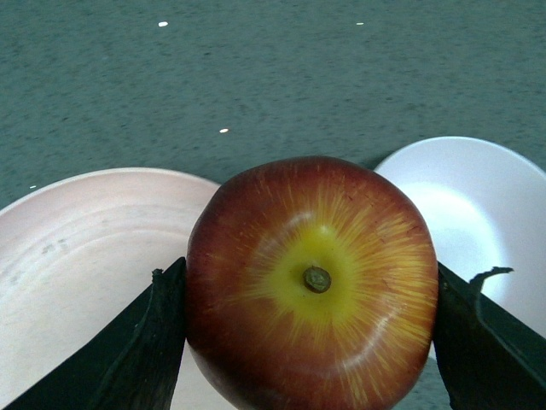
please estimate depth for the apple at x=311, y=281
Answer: 7.9 cm.
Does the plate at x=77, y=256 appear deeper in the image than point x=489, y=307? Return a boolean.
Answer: True
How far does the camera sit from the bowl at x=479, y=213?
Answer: 21.7 cm.
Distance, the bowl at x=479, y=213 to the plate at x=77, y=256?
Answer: 25.0 cm.
